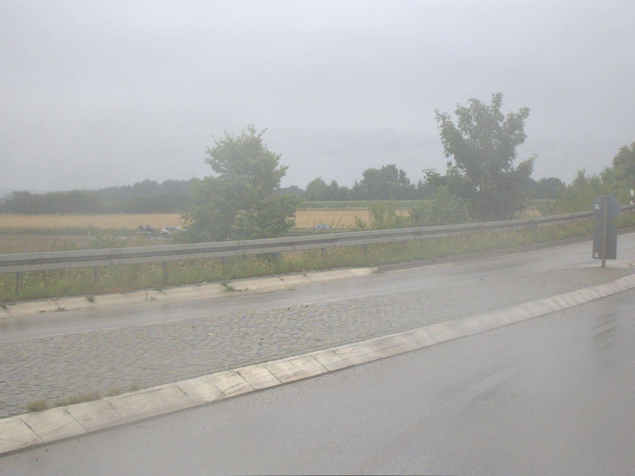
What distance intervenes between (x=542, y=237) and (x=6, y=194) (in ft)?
107

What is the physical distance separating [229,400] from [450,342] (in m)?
5.29

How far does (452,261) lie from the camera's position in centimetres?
3448

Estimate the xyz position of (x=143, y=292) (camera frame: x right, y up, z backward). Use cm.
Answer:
(-309, -95, -2410)

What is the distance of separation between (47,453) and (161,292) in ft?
50.8

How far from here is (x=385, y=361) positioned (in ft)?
46.3

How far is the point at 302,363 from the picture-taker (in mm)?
12806

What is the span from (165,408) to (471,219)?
32.6 metres

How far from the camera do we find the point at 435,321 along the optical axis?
1683cm

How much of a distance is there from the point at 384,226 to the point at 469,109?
13235mm

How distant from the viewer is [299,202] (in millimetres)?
38443

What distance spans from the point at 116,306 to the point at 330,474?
49.0ft

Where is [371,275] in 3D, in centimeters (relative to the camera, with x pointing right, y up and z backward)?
(121, -83, -3054)

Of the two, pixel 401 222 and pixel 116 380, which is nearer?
pixel 116 380

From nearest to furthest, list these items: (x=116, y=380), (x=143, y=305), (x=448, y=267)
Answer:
(x=116, y=380) → (x=143, y=305) → (x=448, y=267)

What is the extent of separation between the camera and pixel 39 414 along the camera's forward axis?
9.43m

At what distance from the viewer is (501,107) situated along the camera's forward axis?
5018cm

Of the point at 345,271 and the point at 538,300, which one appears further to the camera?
the point at 345,271

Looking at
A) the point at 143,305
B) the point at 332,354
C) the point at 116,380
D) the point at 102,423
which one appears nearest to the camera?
the point at 102,423

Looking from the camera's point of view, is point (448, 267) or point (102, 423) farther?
point (448, 267)

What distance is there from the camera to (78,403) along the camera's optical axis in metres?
9.87

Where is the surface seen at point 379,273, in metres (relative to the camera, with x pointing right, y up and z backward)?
(1.43, -0.80, -31.16)

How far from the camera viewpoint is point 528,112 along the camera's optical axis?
1968 inches
